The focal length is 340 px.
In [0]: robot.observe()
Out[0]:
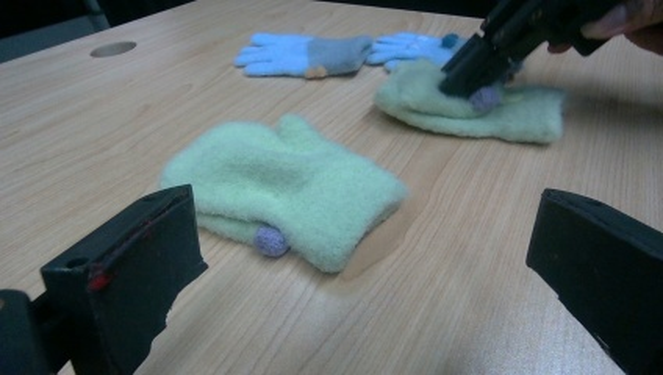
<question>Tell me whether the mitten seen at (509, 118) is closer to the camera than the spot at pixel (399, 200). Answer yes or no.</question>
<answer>No.</answer>
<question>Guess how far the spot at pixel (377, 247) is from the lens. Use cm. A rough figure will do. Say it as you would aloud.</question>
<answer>Sixteen centimetres.</answer>
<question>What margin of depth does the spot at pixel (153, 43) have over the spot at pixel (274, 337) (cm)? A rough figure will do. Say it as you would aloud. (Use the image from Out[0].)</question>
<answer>Twenty-seven centimetres.</answer>
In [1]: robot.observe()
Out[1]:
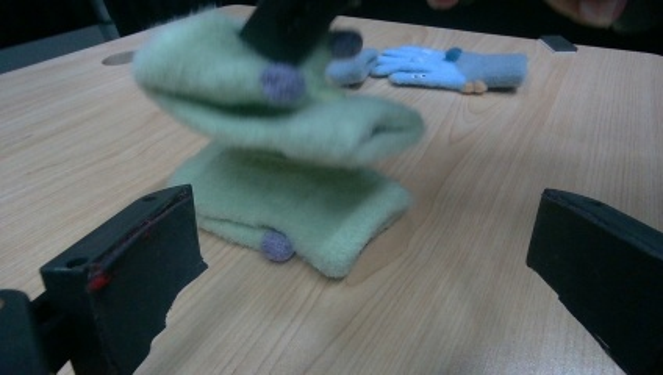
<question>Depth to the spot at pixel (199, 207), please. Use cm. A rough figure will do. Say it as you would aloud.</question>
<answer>Seventeen centimetres.</answer>
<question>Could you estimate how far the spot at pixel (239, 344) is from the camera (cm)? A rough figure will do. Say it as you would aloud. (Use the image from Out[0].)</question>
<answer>Thirteen centimetres.</answer>
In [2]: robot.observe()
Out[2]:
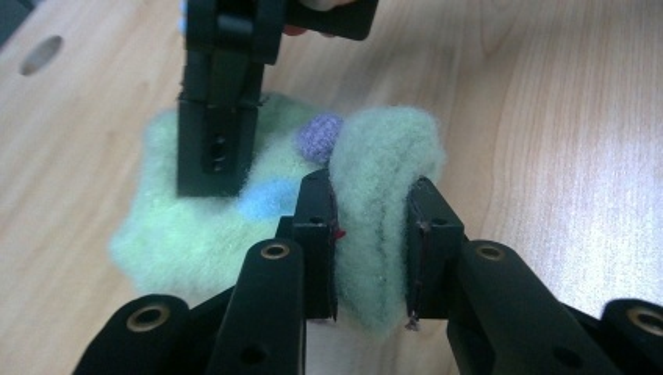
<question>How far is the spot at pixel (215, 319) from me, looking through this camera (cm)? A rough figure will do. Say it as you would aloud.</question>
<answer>Six centimetres.</answer>
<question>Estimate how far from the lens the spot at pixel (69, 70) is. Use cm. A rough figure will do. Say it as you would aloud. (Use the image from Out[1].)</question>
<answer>Thirty-eight centimetres.</answer>
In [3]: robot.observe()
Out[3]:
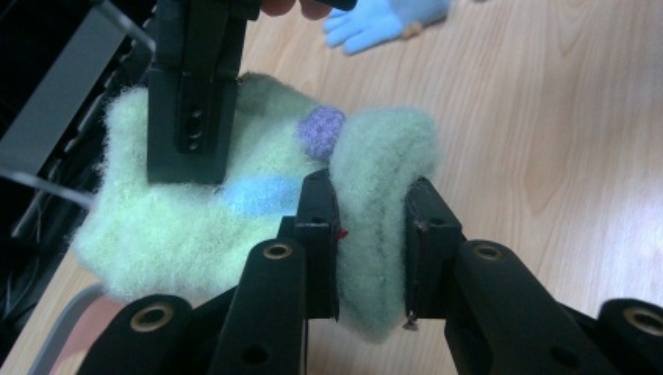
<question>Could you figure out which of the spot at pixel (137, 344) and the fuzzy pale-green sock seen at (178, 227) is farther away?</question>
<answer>The fuzzy pale-green sock seen at (178, 227).</answer>
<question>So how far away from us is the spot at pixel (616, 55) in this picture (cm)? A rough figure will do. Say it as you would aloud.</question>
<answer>Twenty-four centimetres.</answer>
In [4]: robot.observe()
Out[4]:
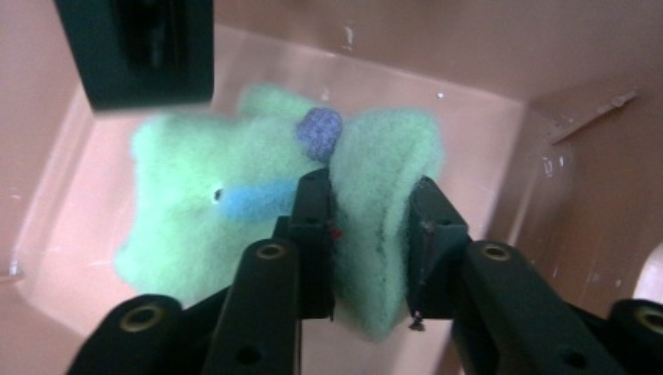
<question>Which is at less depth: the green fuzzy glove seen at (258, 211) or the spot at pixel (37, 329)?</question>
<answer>The green fuzzy glove seen at (258, 211).</answer>
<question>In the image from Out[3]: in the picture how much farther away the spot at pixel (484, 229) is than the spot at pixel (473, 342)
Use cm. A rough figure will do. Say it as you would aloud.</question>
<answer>Sixteen centimetres.</answer>
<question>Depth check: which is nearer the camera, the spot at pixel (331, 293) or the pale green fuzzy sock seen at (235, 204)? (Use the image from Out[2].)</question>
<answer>The spot at pixel (331, 293).</answer>
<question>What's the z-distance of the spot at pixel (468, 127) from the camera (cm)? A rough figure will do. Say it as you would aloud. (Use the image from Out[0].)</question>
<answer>Twenty-one centimetres.</answer>
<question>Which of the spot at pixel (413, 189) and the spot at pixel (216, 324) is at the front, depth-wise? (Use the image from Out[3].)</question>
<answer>The spot at pixel (216, 324).</answer>
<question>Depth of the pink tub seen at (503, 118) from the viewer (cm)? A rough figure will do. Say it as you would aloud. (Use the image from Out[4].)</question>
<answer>Fourteen centimetres.</answer>
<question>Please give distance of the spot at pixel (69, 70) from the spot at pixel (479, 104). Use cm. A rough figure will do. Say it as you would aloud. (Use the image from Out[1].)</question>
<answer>Forty-three centimetres.</answer>
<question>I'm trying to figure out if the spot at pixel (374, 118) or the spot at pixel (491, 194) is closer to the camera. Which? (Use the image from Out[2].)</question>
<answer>The spot at pixel (374, 118).</answer>
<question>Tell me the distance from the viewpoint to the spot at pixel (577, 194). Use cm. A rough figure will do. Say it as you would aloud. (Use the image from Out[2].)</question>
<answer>Twelve centimetres.</answer>
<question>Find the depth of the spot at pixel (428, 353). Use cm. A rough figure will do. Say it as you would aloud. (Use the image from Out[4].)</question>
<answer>Thirteen centimetres.</answer>
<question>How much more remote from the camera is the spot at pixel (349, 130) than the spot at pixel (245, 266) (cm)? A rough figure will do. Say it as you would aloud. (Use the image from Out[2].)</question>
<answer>Three centimetres.</answer>
